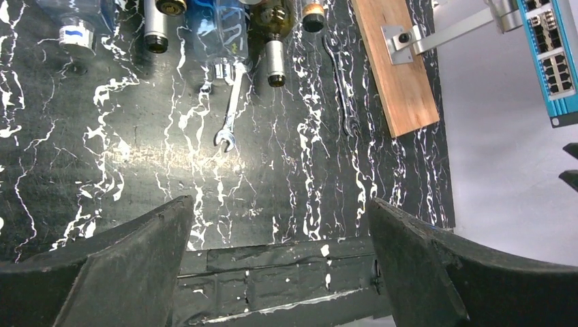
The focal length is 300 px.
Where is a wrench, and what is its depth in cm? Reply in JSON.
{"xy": [334, 49], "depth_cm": 63.2}
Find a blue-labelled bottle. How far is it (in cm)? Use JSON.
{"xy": [215, 17], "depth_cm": 42.7}
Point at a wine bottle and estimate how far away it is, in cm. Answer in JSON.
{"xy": [315, 23], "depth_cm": 37.9}
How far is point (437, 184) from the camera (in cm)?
79.1
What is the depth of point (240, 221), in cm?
46.0
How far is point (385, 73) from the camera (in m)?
0.704
